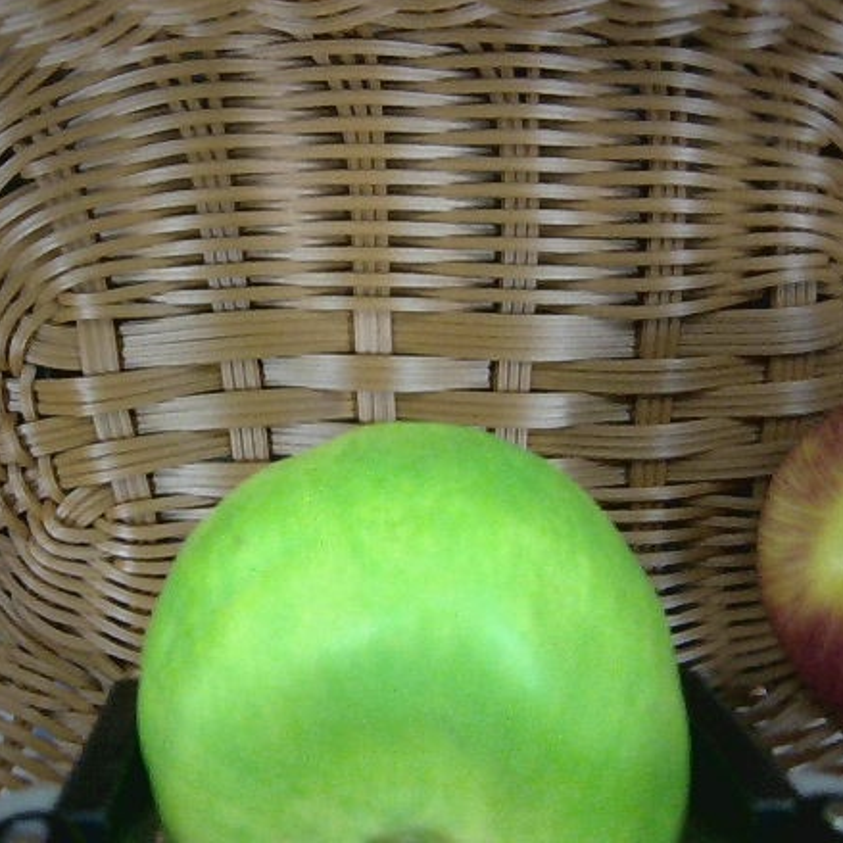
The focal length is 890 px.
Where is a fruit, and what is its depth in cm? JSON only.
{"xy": [406, 642], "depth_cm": 11.6}
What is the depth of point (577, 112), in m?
0.20
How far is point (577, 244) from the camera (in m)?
0.20
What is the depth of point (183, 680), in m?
0.12
